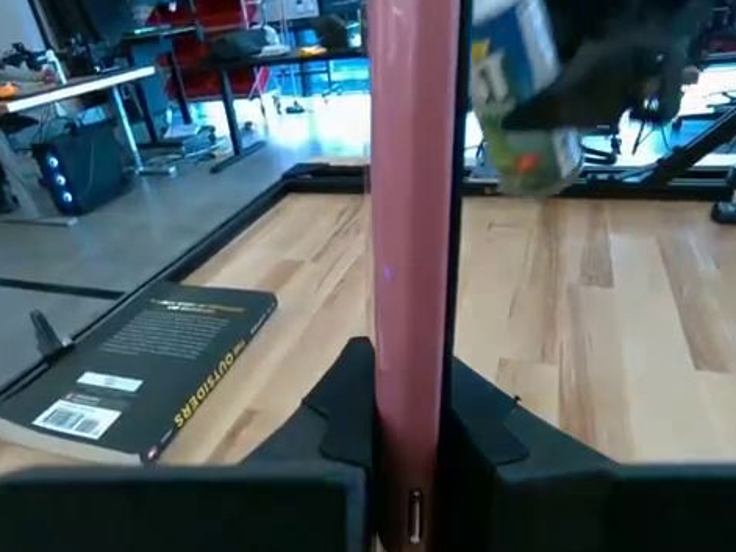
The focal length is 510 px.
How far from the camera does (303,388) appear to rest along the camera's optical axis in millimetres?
390

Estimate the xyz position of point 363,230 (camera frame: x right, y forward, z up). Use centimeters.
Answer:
(-0.7, 63.7, 5.7)

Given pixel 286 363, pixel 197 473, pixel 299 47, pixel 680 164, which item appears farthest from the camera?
pixel 299 47

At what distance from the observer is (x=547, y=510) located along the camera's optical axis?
0.163ft

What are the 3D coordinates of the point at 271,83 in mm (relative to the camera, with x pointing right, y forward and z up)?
(-931, 4814, 1837)

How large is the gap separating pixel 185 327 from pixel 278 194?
0.36 metres

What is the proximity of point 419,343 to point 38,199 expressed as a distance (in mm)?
4331

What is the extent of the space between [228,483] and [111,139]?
409.0 cm

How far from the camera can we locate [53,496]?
3.3 centimetres

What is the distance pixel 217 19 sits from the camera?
4.19 m

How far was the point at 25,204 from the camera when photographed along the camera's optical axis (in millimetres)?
3309

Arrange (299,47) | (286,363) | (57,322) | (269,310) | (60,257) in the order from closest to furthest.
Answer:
(286,363) → (269,310) → (57,322) → (60,257) → (299,47)

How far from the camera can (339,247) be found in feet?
1.98

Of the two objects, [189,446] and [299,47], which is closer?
[189,446]

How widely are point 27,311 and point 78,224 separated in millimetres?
1111

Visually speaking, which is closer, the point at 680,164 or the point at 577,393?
the point at 577,393

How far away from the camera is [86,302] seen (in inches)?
89.12

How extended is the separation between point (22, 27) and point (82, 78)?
0.66 meters

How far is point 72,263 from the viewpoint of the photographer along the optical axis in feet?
8.71

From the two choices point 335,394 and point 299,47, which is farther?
point 299,47

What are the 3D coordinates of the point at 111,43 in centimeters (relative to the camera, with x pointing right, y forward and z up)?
(-187.5, 361.9, 170.2)

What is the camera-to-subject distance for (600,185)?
64.5 centimetres

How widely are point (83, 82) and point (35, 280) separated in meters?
1.53
